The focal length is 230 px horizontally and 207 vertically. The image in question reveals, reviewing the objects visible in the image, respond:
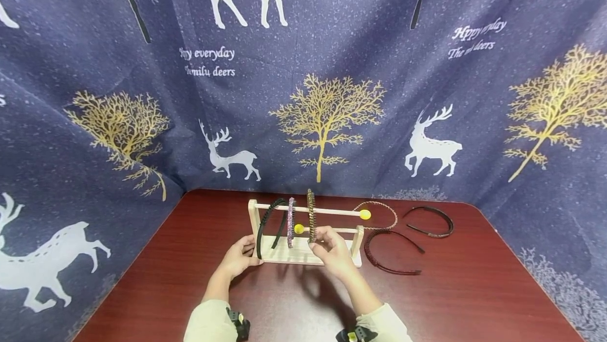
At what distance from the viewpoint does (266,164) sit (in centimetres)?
71.3

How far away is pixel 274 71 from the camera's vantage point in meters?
0.51

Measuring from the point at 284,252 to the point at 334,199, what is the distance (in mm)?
287

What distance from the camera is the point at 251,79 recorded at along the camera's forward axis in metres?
0.52

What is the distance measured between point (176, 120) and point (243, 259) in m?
0.46

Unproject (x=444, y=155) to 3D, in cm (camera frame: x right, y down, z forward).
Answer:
(41.8, -5.0, 67.8)

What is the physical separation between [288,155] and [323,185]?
166mm

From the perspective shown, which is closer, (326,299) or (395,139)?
(326,299)

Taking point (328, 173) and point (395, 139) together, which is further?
point (328, 173)

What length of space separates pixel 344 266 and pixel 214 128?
477mm

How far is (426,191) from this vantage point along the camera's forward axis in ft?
2.51

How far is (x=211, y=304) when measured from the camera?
409 mm

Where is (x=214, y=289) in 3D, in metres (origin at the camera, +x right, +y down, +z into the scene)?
(-0.176, 0.261, 0.452)

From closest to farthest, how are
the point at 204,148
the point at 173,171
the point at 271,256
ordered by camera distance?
the point at 271,256 → the point at 204,148 → the point at 173,171

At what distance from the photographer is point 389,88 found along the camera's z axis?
0.55 metres

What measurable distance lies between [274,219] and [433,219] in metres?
0.49

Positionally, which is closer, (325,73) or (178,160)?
(325,73)

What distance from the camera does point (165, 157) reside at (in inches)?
27.17

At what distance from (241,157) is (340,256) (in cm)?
42.8

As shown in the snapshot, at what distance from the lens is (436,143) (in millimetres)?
659

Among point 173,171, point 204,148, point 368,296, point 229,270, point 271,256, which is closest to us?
point 368,296

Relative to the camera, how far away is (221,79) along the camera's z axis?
20.51 inches

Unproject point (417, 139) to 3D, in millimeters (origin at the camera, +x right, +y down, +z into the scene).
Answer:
(327, -101, 655)
